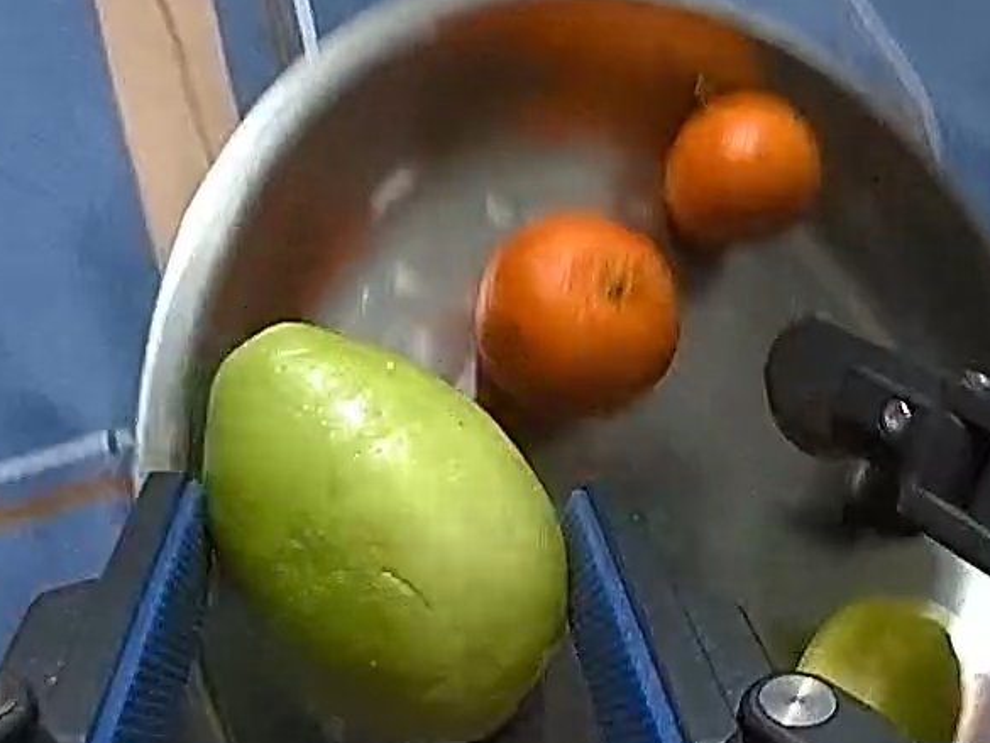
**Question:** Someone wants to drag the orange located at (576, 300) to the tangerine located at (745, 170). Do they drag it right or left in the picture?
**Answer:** right

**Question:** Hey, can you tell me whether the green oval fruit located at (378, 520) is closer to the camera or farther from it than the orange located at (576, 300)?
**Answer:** closer

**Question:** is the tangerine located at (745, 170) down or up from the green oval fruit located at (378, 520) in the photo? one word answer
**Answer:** up

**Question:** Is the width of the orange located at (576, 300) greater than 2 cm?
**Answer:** Yep.

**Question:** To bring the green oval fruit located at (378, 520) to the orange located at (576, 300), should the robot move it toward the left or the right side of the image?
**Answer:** right

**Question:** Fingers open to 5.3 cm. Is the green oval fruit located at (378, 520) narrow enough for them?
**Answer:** Yep.

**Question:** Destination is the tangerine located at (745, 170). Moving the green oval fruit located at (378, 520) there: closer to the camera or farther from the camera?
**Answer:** farther

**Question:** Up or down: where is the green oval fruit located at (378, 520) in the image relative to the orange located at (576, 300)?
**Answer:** down

